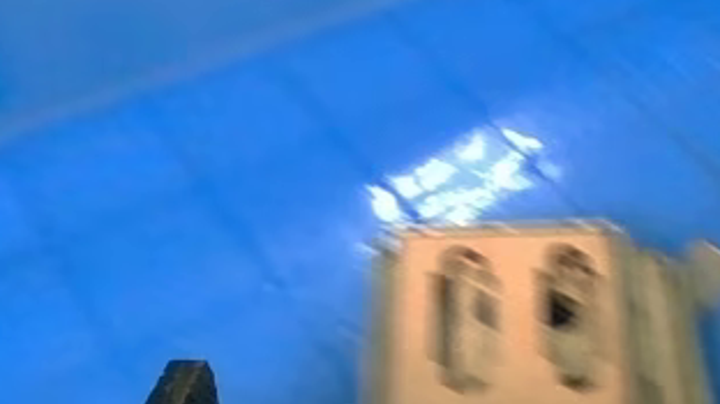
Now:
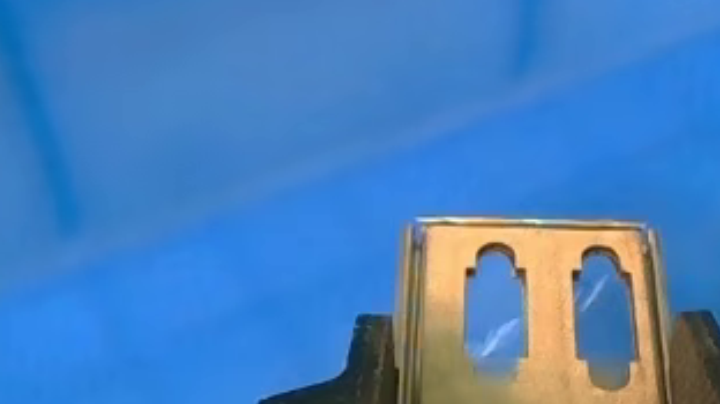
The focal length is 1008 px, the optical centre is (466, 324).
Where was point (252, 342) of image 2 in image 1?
[181, 226]
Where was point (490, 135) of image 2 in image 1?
[438, 16]
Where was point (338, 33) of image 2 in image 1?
out of view
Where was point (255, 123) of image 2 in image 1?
out of view
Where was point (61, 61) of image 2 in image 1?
out of view
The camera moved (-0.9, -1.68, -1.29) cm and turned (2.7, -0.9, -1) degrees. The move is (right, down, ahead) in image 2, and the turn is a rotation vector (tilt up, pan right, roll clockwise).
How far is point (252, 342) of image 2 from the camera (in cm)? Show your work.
Same point in image 1: (181, 226)
Lens distortion: small
With the camera's turn undone = (181, 226) rotated by (-2.7, 0.9, 1) degrees = (200, 269)
Disparity in y = 269 − 342 = -73 px
Pixels from centre = 269 − 324 = -55 px
Depth = (focal length × move down − pixels from centre × move ahead) / disparity = (1008 × (-1.68) − (-55) × (-1.29)) / (-73) = (-1693.44 − 70.95) / (-73) = -1764.39 / (-73) = 24.2 cm
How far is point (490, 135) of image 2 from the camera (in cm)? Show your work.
Same point in image 1: (438, 16)
Lens distortion: small
With the camera's turn undone = (438, 16) rotated by (-2.7, 0.9, 1) degrees = (459, 67)
Disparity in y = 67 − 135 = -68 px
Pixels from centre = 67 − 324 = -257 px
Depth = (focal length × move down − pixels from centre × move ahead) / disparity = (1008 × (-1.68) − (-257) × (-1.29)) / (-68) = (-1693.44 − 331.53) / (-68) = -2024.97 / (-68) = 29.8 cm
